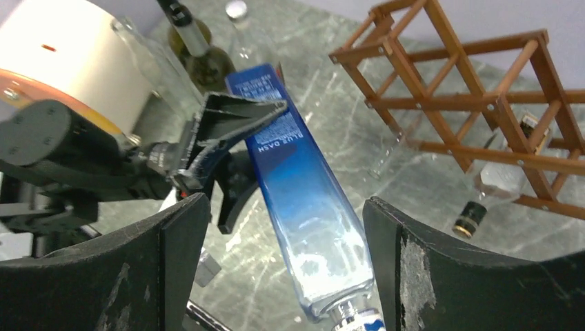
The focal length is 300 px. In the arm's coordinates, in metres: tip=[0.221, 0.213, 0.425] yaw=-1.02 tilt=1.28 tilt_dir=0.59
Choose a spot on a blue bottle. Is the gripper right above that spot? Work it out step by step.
Blue bottle: pixel (317, 227)
Spot straight below the gripper: (304, 233)
Offset right in the picture ≈ 0.010 m
Offset up in the picture ≈ 0.005 m
Picture right, in the arm's axes = (cos(yaw), sin(yaw)) = (cos(-1.02), sin(-1.02)) = (0.523, -0.852)
Picture up, in the arm's axes = (-sin(yaw), cos(yaw)) = (0.852, 0.523)
Move = offset right * picture right + offset up * picture up = 0.010 * (0.523, -0.852) + 0.005 * (0.852, 0.523) = (0.009, -0.006) m
Goal = tip + move = (0.221, 0.213) + (0.009, -0.006) = (0.230, 0.207) m
Distance to move = sqrt(0.009^2 + (-0.006)^2) = 0.011 m
Lined up (within 0.02 m)? 0.011 < 0.02, so yes
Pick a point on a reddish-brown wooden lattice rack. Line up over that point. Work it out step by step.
Reddish-brown wooden lattice rack: pixel (486, 103)
Spot straight below the gripper: (304, 233)
Offset right in the picture ≈ 0.214 m
Offset up in the picture ≈ 0.171 m
Picture right, in the arm's axes = (cos(yaw), sin(yaw)) = (cos(-1.02), sin(-1.02)) = (0.523, -0.852)
Picture up, in the arm's axes = (-sin(yaw), cos(yaw)) = (0.852, 0.523)
Move = offset right * picture right + offset up * picture up = 0.214 * (0.523, -0.852) + 0.171 * (0.852, 0.523) = (0.258, -0.093) m
Goal = tip + move = (0.221, 0.213) + (0.258, -0.093) = (0.479, 0.120) m
Distance to move = sqrt(0.258^2 + (-0.093)^2) = 0.274 m
Lined up before moving (within 0.02 m)? 0.274 >= 0.02, so no
